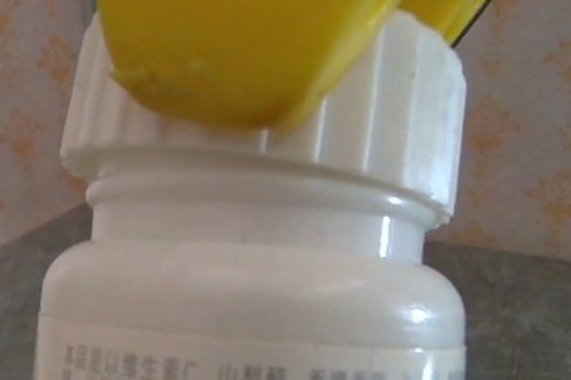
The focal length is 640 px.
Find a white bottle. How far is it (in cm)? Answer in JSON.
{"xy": [251, 369], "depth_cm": 5.2}
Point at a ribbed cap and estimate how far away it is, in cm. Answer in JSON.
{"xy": [387, 126], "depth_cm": 5.8}
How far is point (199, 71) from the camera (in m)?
0.051
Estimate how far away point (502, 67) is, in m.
0.559
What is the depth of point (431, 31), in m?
0.060
